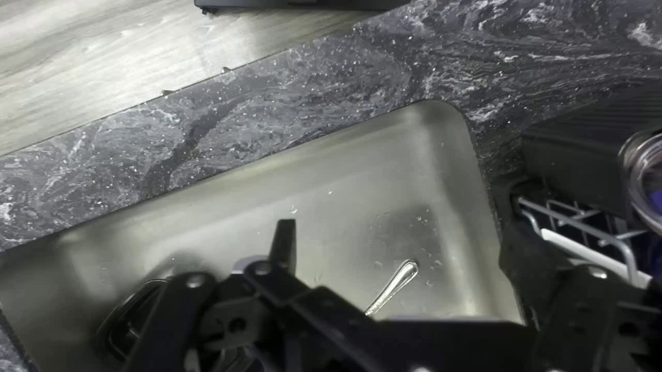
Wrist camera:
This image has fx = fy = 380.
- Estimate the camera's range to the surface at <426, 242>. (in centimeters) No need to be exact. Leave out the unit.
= 54
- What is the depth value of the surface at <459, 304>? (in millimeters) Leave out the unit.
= 561
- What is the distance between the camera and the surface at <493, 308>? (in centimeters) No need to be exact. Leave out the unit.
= 53
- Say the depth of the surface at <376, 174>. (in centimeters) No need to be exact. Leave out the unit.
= 52
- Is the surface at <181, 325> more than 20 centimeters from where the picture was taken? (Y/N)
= N
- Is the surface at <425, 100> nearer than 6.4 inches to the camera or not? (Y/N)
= N
